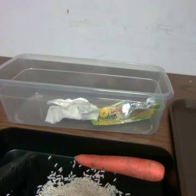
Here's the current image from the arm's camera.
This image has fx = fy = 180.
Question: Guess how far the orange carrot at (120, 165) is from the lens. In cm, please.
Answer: 25.9 centimeters

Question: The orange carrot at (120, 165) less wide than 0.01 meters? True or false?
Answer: False

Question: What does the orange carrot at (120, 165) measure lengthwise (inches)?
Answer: 5.5 inches

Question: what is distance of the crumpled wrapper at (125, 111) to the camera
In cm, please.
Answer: 31.4 centimeters

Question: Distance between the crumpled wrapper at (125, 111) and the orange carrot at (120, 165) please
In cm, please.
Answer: 9.4 centimeters

